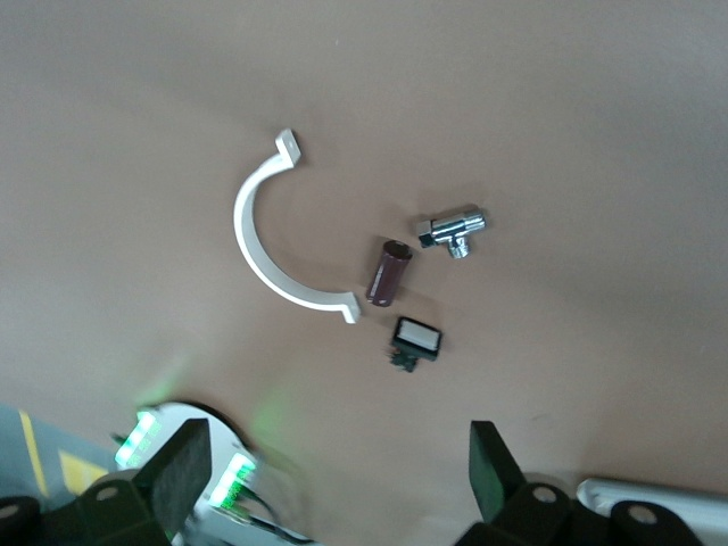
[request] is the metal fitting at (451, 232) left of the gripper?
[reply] No
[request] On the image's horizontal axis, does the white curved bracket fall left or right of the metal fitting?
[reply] Left
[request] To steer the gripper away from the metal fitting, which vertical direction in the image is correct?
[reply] Down
